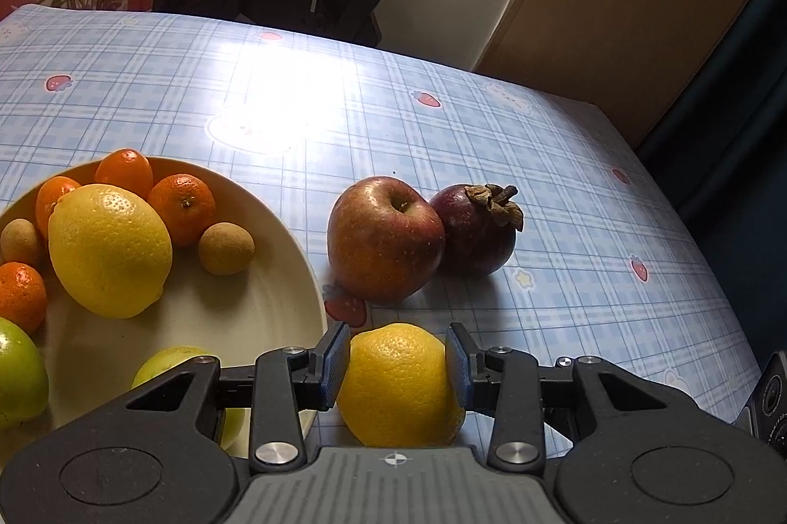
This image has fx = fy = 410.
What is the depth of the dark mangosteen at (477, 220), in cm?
25.1
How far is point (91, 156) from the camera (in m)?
0.21
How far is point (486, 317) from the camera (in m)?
0.26
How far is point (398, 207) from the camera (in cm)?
21.0
